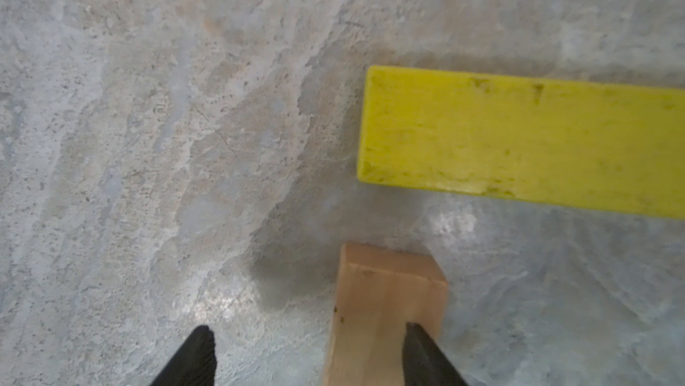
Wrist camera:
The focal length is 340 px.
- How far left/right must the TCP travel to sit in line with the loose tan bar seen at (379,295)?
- Right by 2.1 centimetres.
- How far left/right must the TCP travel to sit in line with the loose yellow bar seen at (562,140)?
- Right by 6.4 centimetres.
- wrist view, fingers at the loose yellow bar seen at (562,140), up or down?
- Up.
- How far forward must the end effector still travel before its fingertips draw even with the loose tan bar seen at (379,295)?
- 0.7 centimetres.
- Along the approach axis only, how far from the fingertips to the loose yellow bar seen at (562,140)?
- 1.5 centimetres.
